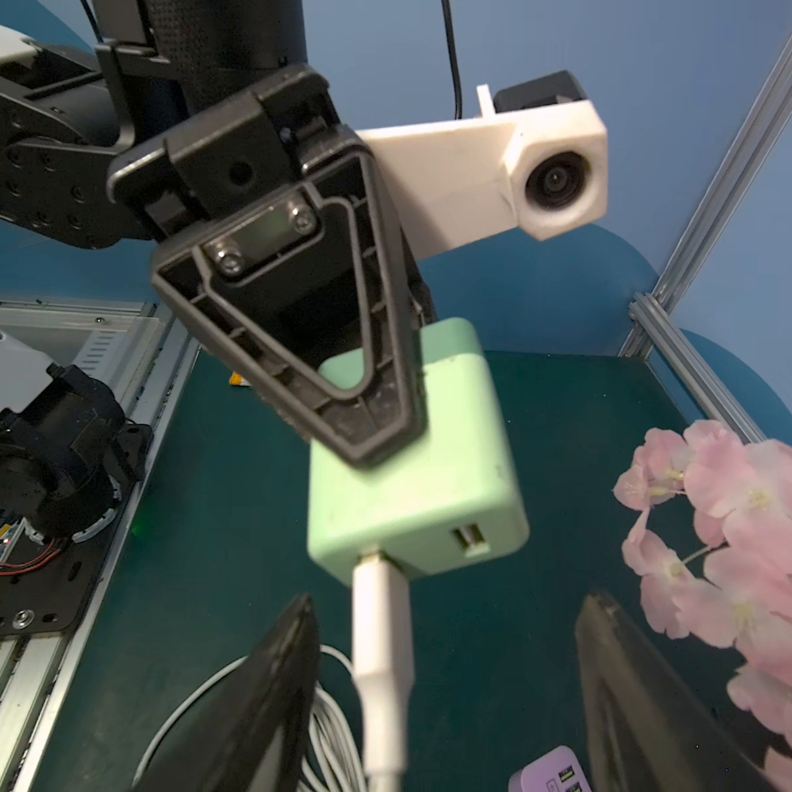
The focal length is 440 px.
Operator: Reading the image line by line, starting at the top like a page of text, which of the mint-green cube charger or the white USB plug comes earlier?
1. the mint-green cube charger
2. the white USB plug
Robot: 1. the mint-green cube charger
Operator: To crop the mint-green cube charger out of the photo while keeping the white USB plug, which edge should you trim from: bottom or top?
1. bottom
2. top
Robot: 2. top
